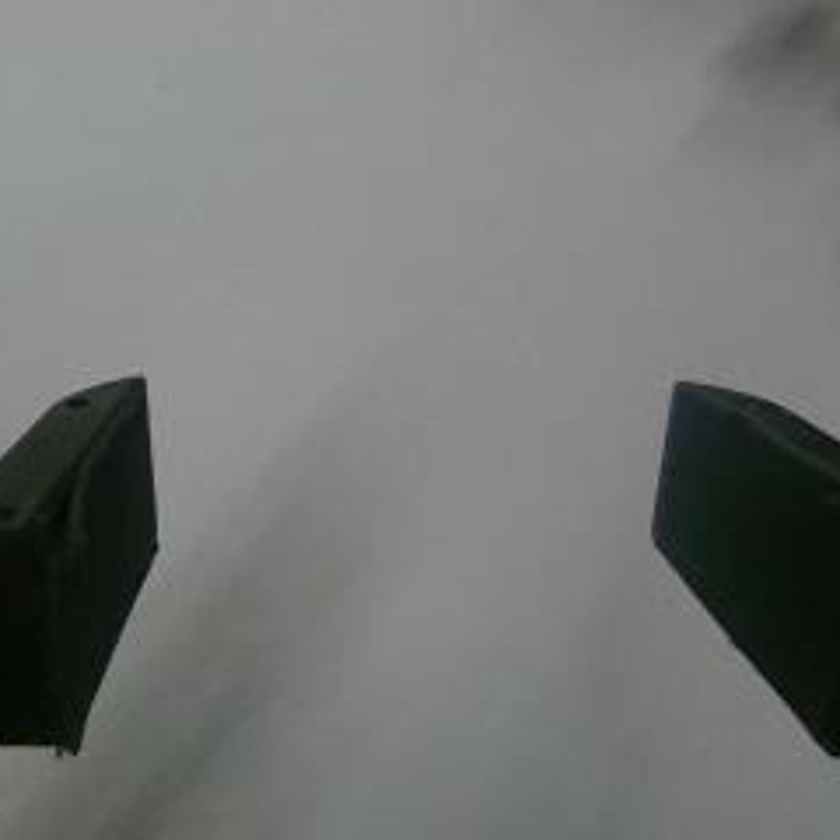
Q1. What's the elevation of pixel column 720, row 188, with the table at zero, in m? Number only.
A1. 0.000

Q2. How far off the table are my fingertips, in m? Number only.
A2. 0.048

